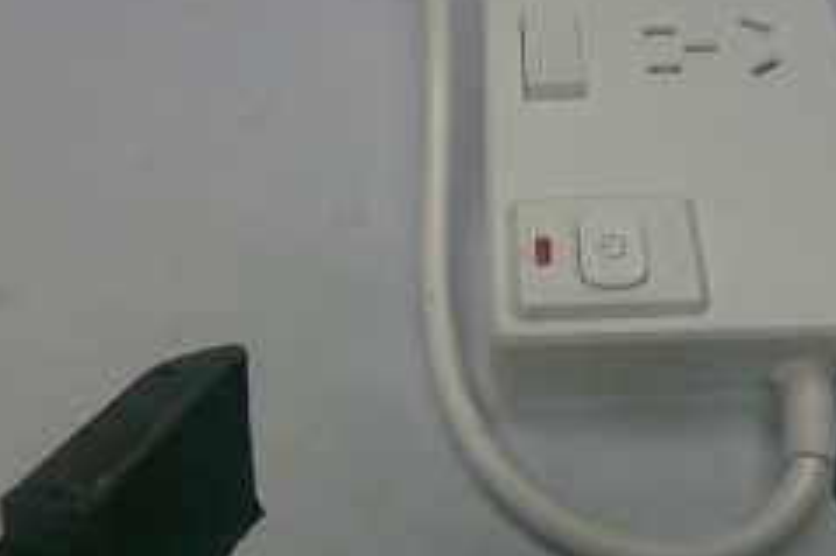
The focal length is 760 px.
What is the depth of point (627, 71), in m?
0.17
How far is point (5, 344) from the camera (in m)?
0.18
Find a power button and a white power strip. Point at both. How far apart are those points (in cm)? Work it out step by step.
Power button: pixel (613, 236), depth ≈ 15.1 cm
White power strip: pixel (701, 243), depth ≈ 15.2 cm
Offset in the image plane ≈ 1.8 cm
Depth offset = 15.2 - 15.1 = 0.1 cm
Total distance = √(offset in the image plane² + depth offset²) = √(1.8² + 0.1²) = 1.8 cm
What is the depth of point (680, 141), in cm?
16.4
